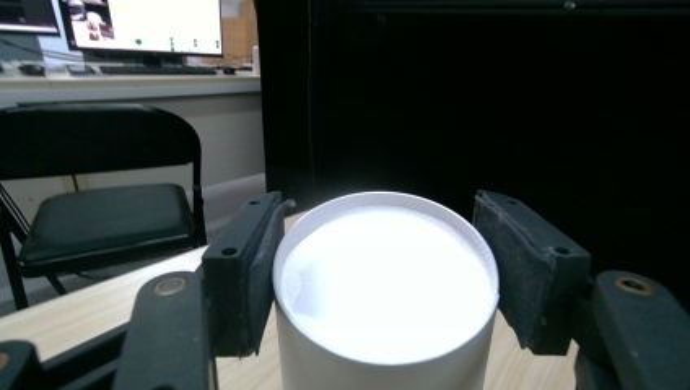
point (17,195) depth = 1.140 meters
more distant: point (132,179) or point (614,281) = Point (132,179)
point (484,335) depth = 0.074 meters
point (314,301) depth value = 0.079 meters
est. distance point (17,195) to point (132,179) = 0.334 meters
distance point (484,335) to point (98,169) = 0.964 meters
